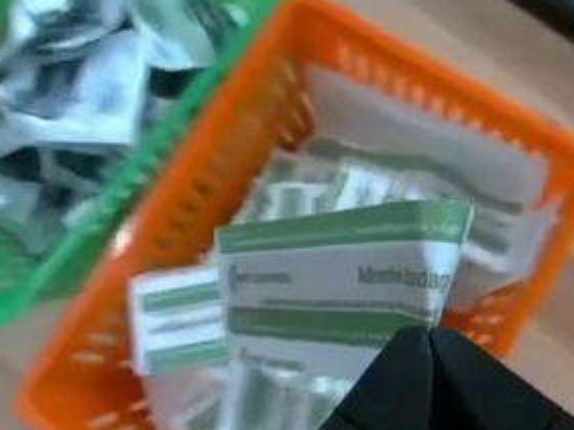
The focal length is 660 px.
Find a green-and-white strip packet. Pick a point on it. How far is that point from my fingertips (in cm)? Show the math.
Where the fingertips would meet: at (434, 350), depth ≈ 10.9 cm
Green-and-white strip packet: at (178, 310), depth ≈ 19.5 cm
Forward = object depth - fingertip depth = 19.5 - 10.9 = 8.6 cm
Right of the fingertips ≈ -6.8 cm
Down from the fingertips ≈ 0.3 cm
Total distance = sqrt(forward^2 + right^2 + down^2) = sqrt(8.6^2 + (-6.8)^2 + 0.3^2) = 11.0 cm
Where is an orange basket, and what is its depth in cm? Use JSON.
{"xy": [82, 402], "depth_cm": 19.9}
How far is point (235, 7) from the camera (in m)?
0.26
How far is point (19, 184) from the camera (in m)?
0.23
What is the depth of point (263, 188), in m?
0.22
